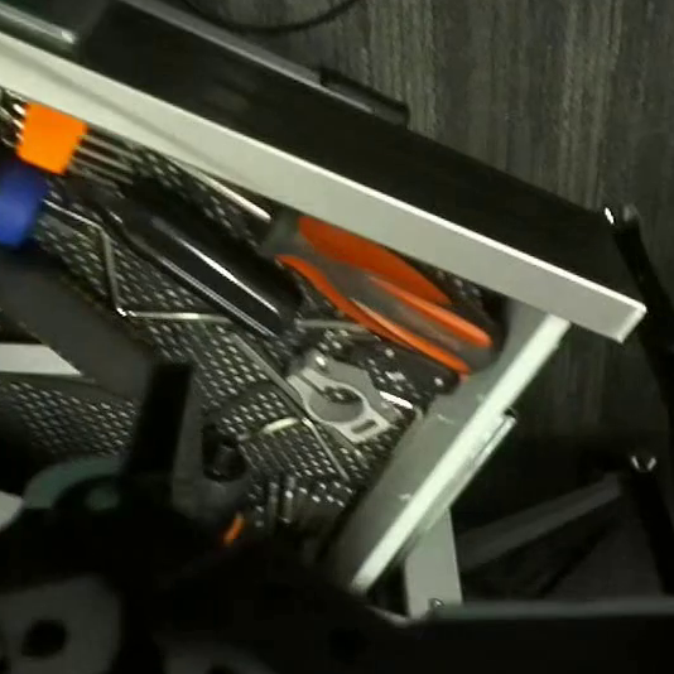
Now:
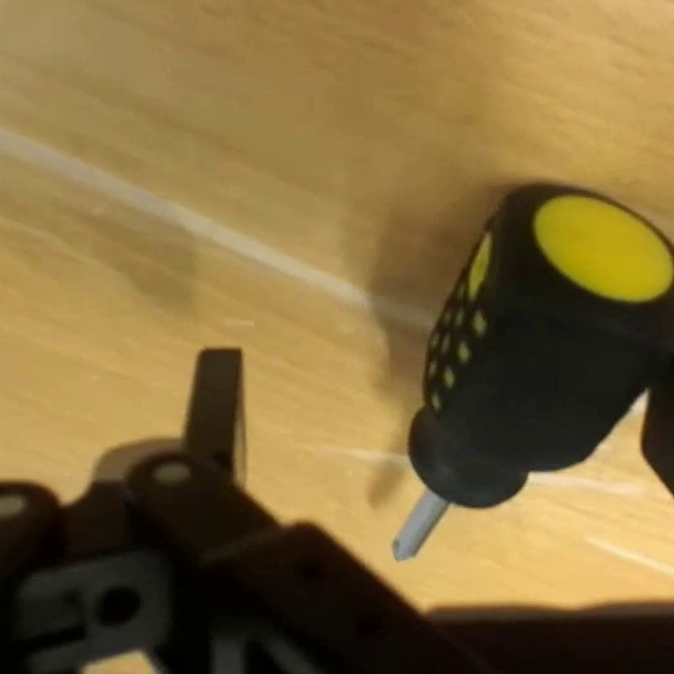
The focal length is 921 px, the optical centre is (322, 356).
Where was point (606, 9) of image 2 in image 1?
hidden
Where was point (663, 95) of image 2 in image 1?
out of view
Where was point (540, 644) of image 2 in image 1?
on the gripper
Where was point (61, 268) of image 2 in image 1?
out of view
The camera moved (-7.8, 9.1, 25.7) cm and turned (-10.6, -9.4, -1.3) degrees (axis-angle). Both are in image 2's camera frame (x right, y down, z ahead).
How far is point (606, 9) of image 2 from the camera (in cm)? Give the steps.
Same point in image 1: hidden, so can't triangulate
Depth ≈ 12.0 cm
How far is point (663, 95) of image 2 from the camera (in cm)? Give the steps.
Same point in image 1: out of view, so can't triangulate
Depth ≈ 12.8 cm
